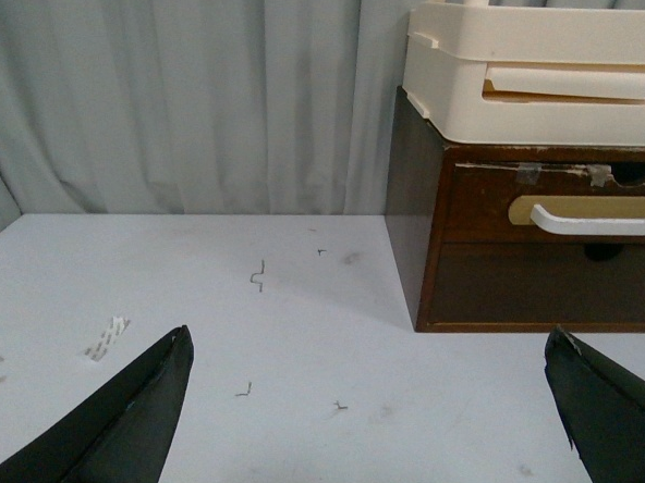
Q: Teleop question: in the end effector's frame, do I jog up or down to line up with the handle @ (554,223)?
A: It's down.
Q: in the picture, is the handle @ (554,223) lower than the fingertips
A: No.
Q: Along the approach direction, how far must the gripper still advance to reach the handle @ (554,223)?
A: The handle @ (554,223) is 26.9 centimeters ahead.
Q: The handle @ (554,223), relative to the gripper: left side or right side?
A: Pretty sure it's right.
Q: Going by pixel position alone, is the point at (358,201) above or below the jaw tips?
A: The point at (358,201) appears above the jaw tips in the image.
